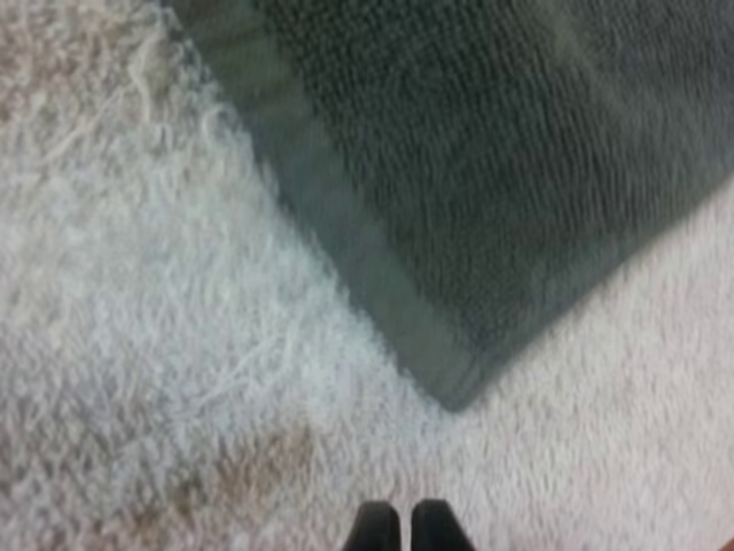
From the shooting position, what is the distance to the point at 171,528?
0.380ft

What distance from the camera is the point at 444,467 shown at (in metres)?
0.141

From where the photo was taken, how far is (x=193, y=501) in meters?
0.117

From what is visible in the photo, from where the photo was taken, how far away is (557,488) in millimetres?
158

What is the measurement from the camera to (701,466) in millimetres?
182

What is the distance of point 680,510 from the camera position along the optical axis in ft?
0.593

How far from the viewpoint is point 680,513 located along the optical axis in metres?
0.181

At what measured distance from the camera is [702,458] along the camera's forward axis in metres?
0.182
